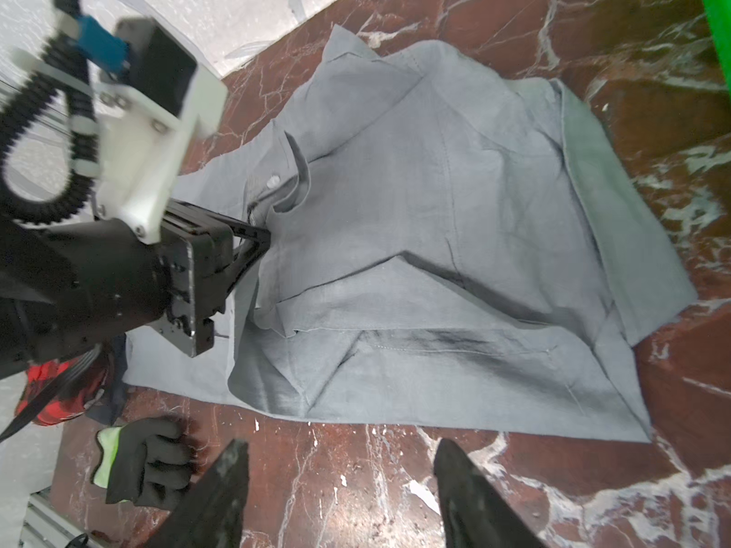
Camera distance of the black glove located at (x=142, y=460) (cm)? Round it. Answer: It's about 39 cm away.
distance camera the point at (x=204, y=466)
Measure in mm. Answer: Around 357 mm.
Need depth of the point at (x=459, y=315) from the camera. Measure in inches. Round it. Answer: Roughly 10 in from the viewpoint.
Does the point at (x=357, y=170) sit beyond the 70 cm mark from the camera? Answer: No.
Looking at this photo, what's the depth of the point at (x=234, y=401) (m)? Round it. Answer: Maybe 0.35 m.
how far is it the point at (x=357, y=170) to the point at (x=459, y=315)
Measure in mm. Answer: Best guess: 176 mm.
